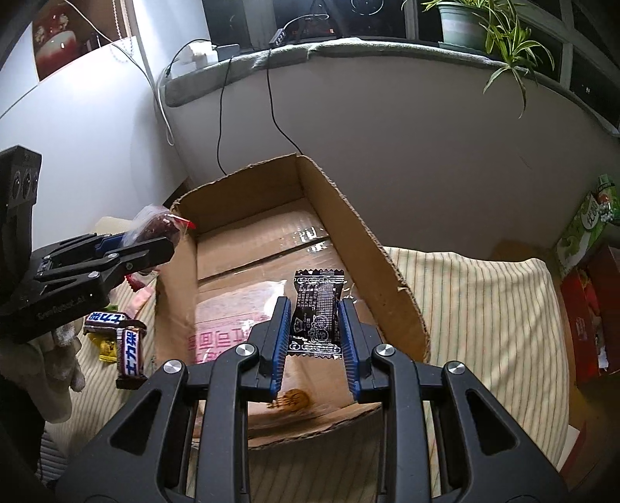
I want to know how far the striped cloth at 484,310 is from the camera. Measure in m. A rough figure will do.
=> ~0.17 m
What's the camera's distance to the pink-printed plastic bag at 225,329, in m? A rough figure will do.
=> ~0.15 m
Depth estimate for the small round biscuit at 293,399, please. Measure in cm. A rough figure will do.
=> ~12 cm
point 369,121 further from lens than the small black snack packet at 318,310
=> yep
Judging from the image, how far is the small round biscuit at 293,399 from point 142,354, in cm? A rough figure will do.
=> ~18 cm
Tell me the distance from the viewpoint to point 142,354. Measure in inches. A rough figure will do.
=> ~7 in
